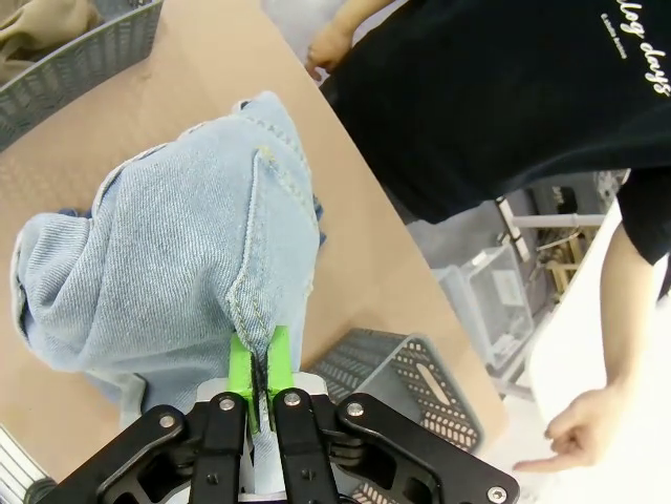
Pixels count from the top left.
**Could you estimate how far the black T-shirt at (503,96) is from the camera in inches?**
14.6

**Could you estimate how far pixel (332,260) is from the camera in inches?**
19.4

**Could you estimate how far pixel (49,453) is from the camera in inches?**
13.0

**Could you estimate how far pixel (74,112) is from the camera in inches?**
13.6

**Could you estimate how far pixel (100,30) is from the camera in inches?**
8.6

